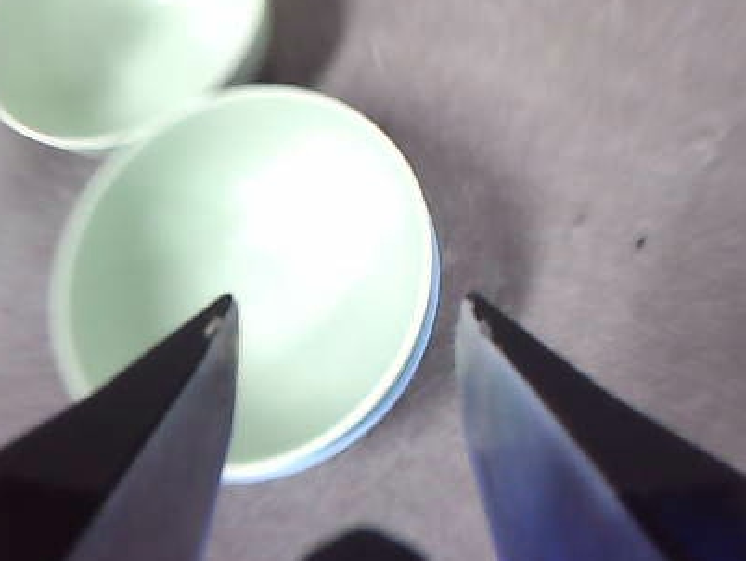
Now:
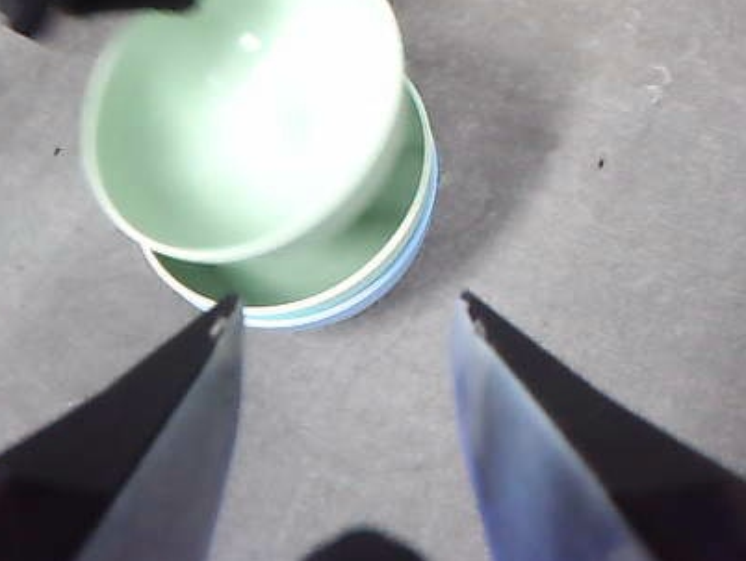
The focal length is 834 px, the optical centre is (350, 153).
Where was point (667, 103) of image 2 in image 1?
[722, 164]
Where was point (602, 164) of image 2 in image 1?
[642, 244]
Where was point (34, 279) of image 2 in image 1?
out of view
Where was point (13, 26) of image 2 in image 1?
moved
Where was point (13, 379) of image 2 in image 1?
out of view
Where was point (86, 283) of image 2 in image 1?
[17, 380]
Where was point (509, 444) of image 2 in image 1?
on the gripper
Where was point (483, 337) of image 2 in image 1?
on the gripper
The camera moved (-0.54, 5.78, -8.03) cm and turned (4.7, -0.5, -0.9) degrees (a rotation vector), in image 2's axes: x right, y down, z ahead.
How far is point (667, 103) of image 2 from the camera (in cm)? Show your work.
Same point in image 1: (722, 164)
Lens distortion: small
Corrected for the turn = (722, 164) rotated by (-4.7, 0.5, 0.9) degrees = (732, 239)
Parallax in y = 239 - 103 = 136 px
Pixels from centre = 239 - 153 = 86 px
Depth = (focal length * move down - pixels from centre * move ahead) / parallax = (834 * 5.78 - 86 * (-8.03)) / 136 = (4820.52 - (-690.58)) / 136 = 5511.1 / 136 = 40.5 cm
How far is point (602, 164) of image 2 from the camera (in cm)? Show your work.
Same point in image 1: (642, 244)
Lens distortion: small
Corrected for the turn = (642, 244) rotated by (-4.7, 0.5, 0.9) degrees = (652, 319)
Parallax in y = 319 - 164 = 155 px
Pixels from centre = 319 - 153 = 166 px
Depth = (focal length * move down - pixels from centre * move ahead) / parallax = (834 * 5.78 - 166 * (-8.03)) / 155 = (4820.52 - (-1332.98)) / 155 = 6153.5 / 155 = 39.7 cm
